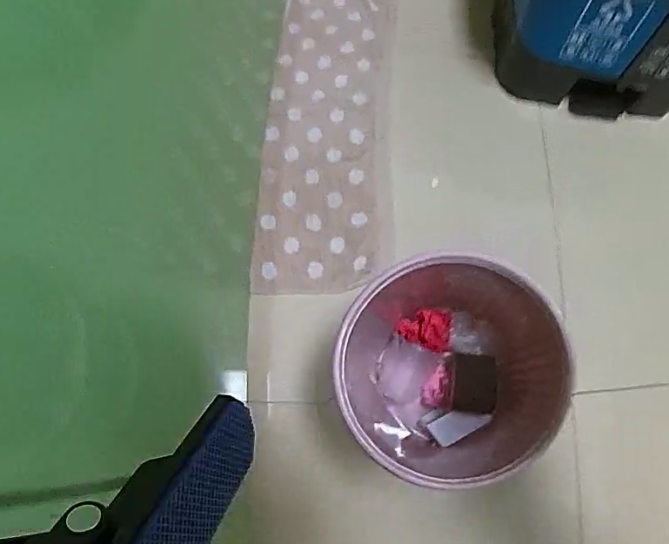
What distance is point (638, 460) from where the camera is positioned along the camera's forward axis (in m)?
0.665

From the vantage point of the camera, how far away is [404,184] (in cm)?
80.7

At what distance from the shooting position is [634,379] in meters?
0.702

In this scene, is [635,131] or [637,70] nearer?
[637,70]

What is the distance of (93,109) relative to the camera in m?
0.239

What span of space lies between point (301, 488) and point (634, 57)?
80.0 centimetres

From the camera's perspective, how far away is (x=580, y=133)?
828 mm

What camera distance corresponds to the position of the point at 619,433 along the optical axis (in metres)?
0.680

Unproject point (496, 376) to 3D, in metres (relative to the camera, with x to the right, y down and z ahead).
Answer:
(0.186, 0.124, 0.597)

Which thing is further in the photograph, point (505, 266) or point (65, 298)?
point (505, 266)

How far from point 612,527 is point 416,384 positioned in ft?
1.266

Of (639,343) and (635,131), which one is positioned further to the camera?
(635,131)

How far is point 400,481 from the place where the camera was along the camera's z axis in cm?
67.8

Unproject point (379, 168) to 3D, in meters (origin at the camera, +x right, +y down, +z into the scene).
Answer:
(0.068, -0.160, 0.817)

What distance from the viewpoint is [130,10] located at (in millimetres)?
260

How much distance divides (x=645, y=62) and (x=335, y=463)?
2.473 feet

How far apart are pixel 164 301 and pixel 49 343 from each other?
0.166m
